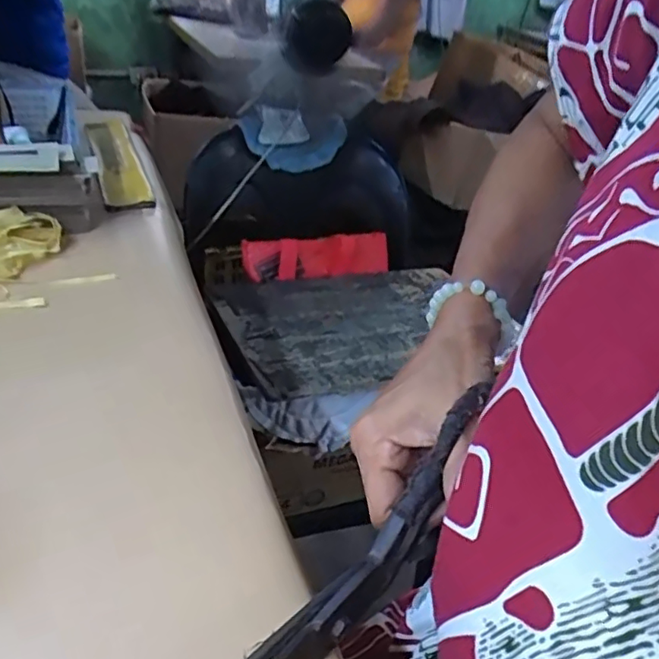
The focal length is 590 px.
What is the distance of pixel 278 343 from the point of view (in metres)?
0.68

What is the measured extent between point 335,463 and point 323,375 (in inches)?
5.64

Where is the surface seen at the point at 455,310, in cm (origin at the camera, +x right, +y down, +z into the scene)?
(6.7, -1.0, 31.5)

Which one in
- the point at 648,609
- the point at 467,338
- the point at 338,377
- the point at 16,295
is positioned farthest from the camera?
the point at 338,377

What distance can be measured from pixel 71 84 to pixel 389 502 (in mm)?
1958

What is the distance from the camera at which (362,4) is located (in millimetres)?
1823

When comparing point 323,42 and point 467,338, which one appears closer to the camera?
point 467,338

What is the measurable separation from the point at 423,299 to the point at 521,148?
0.48 m

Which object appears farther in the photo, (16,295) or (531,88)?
(531,88)

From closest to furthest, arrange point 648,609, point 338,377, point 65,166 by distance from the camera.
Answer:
1. point 648,609
2. point 65,166
3. point 338,377

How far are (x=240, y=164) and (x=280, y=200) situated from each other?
0.289 ft

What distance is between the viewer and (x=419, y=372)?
287 millimetres

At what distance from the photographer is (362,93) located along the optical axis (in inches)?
79.61

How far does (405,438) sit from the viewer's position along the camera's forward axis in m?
0.28

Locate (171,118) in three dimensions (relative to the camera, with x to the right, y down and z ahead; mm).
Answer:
(-420, -560, 1577)

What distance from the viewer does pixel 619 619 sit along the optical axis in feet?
0.49

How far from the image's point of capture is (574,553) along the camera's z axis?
0.530 ft

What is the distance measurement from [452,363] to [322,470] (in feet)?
1.52

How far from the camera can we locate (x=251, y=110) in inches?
35.44

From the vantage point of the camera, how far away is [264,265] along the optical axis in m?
0.85

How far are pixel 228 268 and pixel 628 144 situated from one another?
5.052 feet

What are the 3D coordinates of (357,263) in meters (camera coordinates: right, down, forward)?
(0.043, -0.099, 0.887)

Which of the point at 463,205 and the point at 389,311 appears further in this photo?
the point at 463,205
